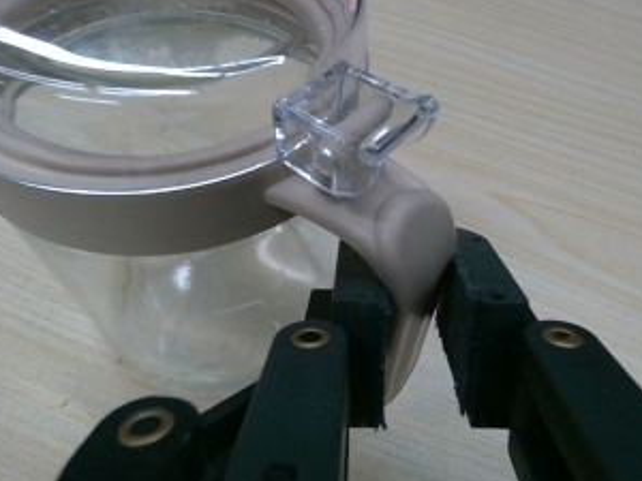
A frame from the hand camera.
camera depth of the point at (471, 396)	0.076m.
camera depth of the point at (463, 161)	0.212m.
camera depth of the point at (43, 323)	0.158m.
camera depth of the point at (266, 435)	0.054m.
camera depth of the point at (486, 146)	0.220m.
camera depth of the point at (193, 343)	0.152m.
